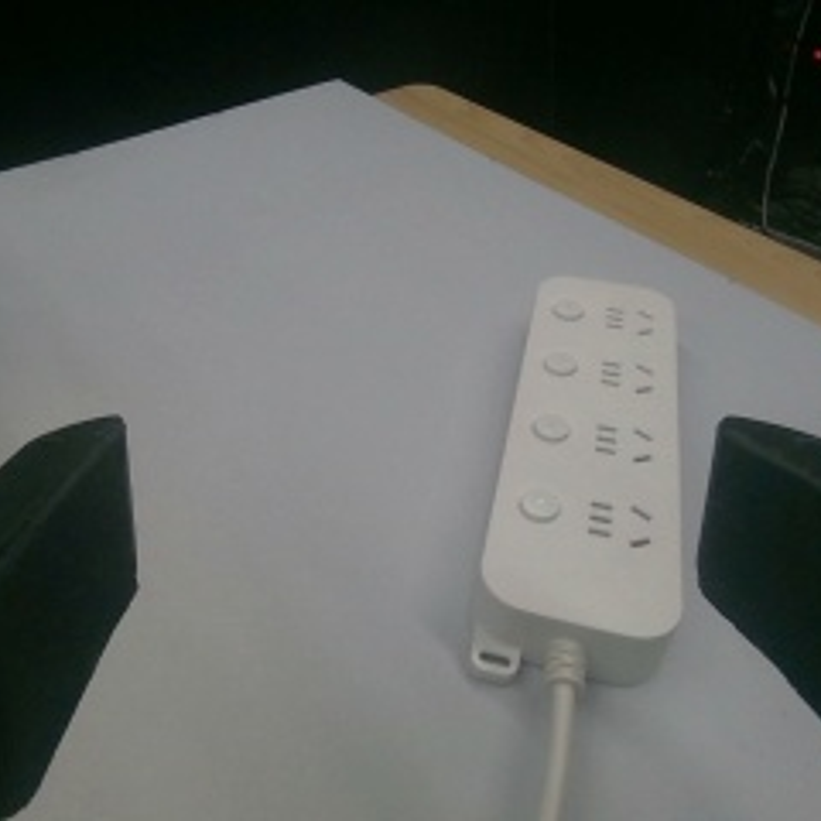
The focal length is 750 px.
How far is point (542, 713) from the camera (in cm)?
25.1
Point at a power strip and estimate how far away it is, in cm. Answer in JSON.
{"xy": [579, 586], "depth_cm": 25.0}
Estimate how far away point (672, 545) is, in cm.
26.2
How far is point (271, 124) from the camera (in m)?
0.61
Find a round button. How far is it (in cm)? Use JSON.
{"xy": [538, 504], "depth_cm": 27.4}
